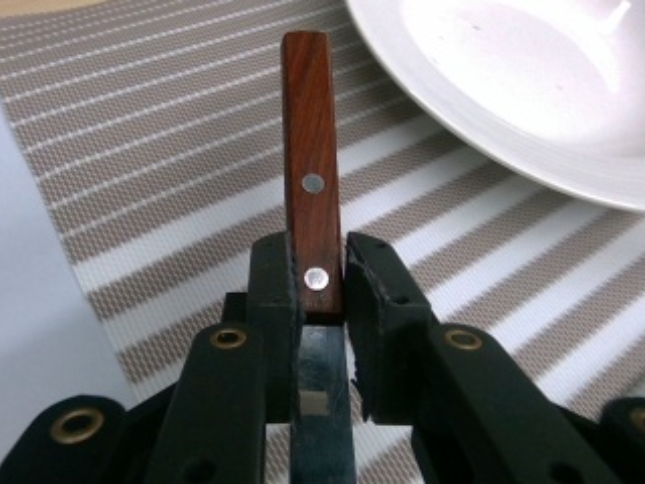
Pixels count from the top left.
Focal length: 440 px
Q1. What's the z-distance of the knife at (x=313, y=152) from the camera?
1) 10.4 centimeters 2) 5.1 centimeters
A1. 1

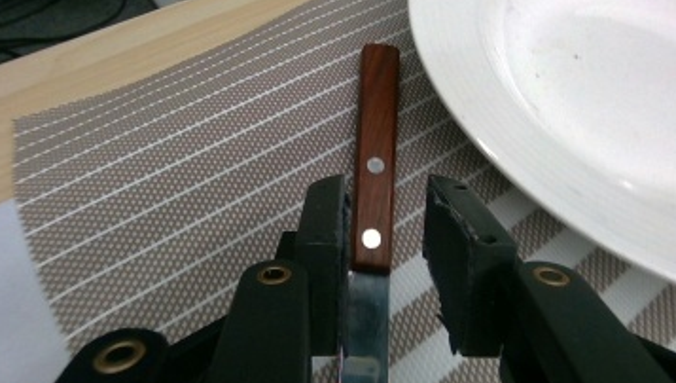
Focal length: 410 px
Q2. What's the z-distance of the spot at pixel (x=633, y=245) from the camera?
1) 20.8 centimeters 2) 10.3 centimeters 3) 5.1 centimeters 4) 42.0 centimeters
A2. 2

